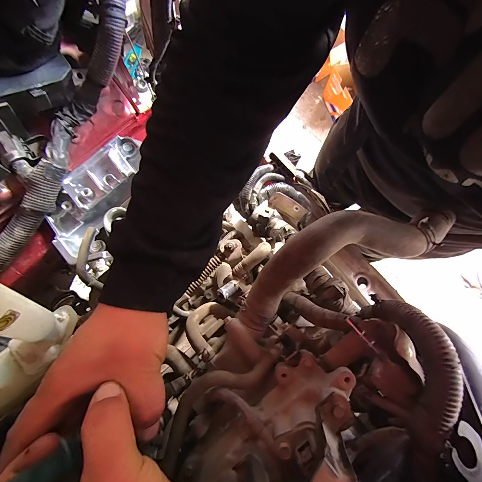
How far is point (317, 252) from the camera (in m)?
0.28
